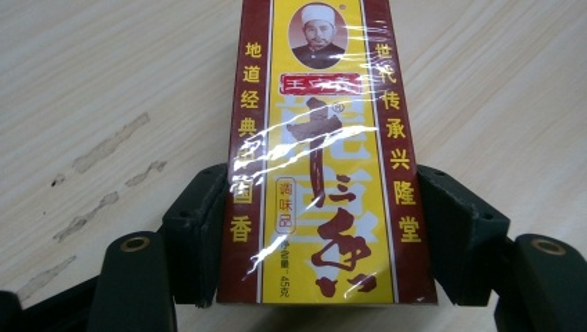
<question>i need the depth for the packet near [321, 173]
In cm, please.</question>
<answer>8.2 cm from the camera.</answer>
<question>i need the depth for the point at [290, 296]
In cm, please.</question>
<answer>7.0 cm from the camera.</answer>
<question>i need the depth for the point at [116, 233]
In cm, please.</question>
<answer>12.3 cm from the camera.</answer>
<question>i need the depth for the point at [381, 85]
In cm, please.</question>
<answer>9.3 cm from the camera.</answer>
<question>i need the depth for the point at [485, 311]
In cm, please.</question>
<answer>9.3 cm from the camera.</answer>
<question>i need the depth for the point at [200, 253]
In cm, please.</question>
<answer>6.4 cm from the camera.</answer>
